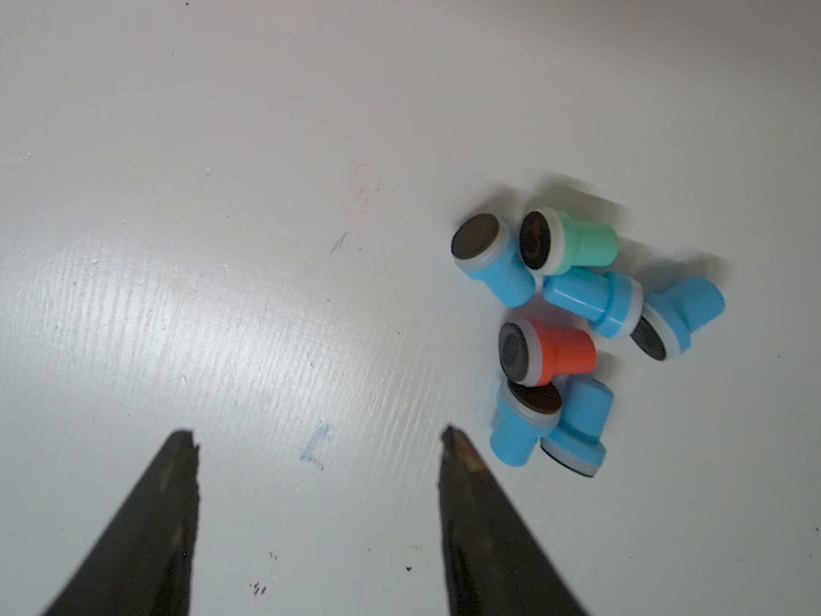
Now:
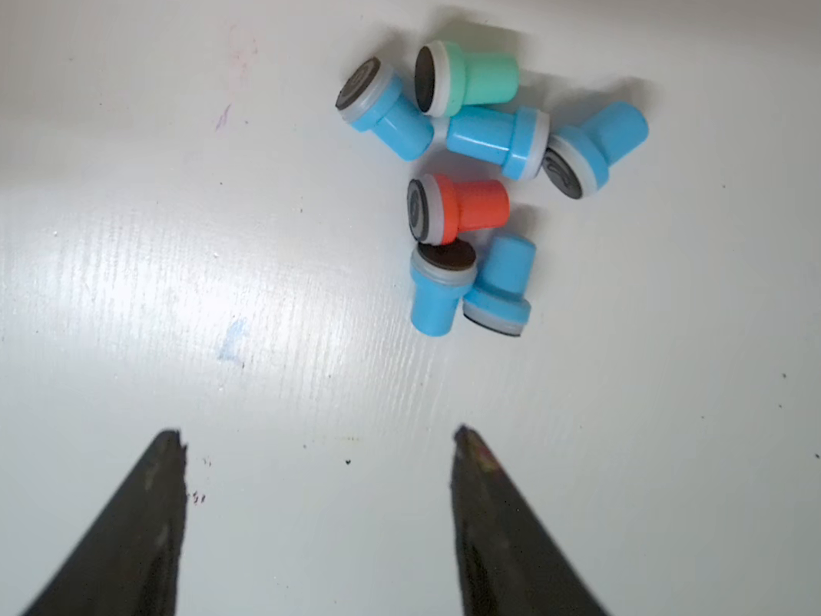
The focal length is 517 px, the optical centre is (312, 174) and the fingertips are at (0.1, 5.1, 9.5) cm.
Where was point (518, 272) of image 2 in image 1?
[596, 417]
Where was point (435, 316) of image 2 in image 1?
[515, 447]
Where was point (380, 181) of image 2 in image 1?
[475, 318]
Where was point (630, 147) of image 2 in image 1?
[708, 318]
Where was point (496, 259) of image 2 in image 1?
[577, 403]
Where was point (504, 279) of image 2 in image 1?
[583, 423]
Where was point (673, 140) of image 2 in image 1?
[744, 311]
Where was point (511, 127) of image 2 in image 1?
[608, 292]
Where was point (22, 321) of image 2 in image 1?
[116, 404]
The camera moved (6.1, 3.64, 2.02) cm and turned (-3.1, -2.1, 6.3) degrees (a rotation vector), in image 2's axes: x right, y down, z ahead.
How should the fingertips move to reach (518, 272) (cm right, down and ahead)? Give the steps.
In image 1: (596, 417)
Lens distortion: small
With the camera's turn undone = (596, 417) rotated by (3.1, 2.1, -6.3) degrees = (638, 355)
Parallax in x = 638 - 518 = 120 px
Pixels from centre = 638 - 312 = 326 px
Depth = (focal length * move right - pixels from centre * move ahead) / parallax = (517 * 6.1 - 326 * 2.02) / 120 = (3153.7 - 658.52) / 120 = 2495.18 / 120 = 20.8 cm
Right of the camera: about 8.3 cm
Down from the camera: about 3.7 cm
Offset = (right, down, depth) - fingertips = (8.3, 3.7, 20.8) - (0.1, 5.1, 9.5) = (8.2, -1.4, 11.3) cm
If I closed now, would that point be between the fingertips? no
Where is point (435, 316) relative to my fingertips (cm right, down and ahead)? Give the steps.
In image 1: (515, 447)
Lens distortion: small
With the camera's turn undone = (515, 447) rotated by (3.1, 2.1, -6.3) degrees = (559, 392)
Parallax in x = 559 - 435 = 124 px
Pixels from centre = 559 - 312 = 247 px
Depth = (focal length * move right - pixels from centre * move ahead) / parallax = (517 * 6.1 - 247 * 2.02) / 124 = (3153.7 - 498.94) / 124 = 2654.76 / 124 = 21.4 cm
Right of the camera: about 5.1 cm
Down from the camera: about 5.5 cm
Offset = (right, down, depth) - fingertips = (5.1, 5.5, 21.4) - (0.1, 5.1, 9.5) = (5.0, 0.4, 11.9) cm
If I closed now, would that point be between the fingertips? no
